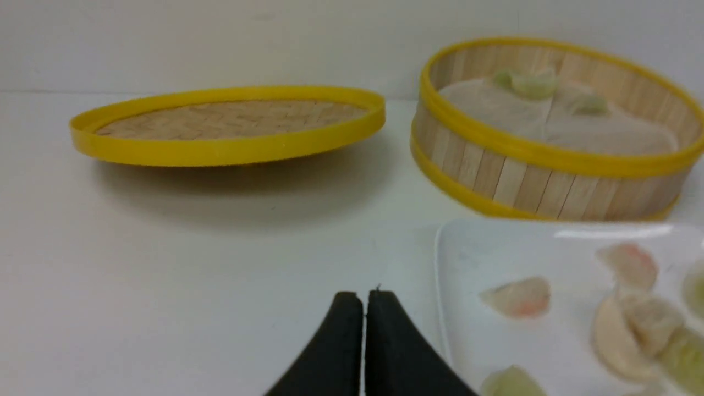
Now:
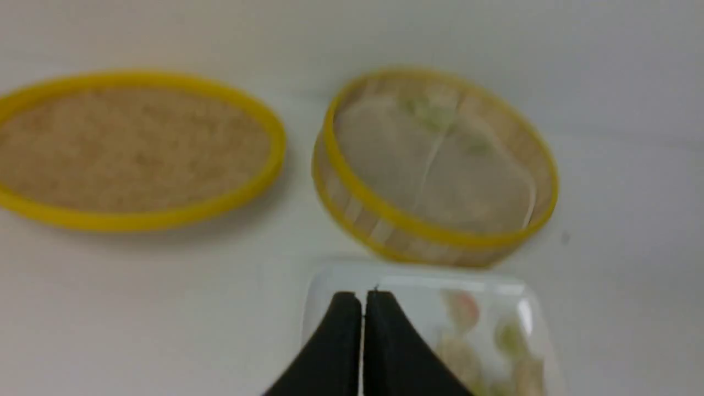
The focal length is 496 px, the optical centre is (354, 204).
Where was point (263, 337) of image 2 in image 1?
hidden
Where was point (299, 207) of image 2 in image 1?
[406, 188]
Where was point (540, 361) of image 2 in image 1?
out of view
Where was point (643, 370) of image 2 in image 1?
out of view
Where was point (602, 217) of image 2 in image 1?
out of view
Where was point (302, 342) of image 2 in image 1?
[438, 296]
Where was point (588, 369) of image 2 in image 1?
out of view
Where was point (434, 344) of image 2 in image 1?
[611, 291]
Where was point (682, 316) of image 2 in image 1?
out of view
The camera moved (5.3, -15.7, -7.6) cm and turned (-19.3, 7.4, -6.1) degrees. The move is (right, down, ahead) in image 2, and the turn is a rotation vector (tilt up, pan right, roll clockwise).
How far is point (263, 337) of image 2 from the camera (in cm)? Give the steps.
In image 1: hidden, so can't triangulate
Depth by eye ~ 39.9 cm
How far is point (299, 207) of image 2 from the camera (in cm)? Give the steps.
In image 1: (406, 188)
Lens distortion: small
With the camera's turn undone = (406, 188) rotated by (19.3, -7.4, 6.1) degrees = (353, 16)
Parallax in y = 16 - 207 = -191 px
Pixels from centre = 16 - 204 = -188 px
Depth = (focal length * move down - pixels from centre * move ahead) / parallax = (496 * (-15.7) - (-188) * (-7.6)) / (-191) = (-7787.2 - 1428.8) / (-191) = -9216 / (-191) = 48.3 cm
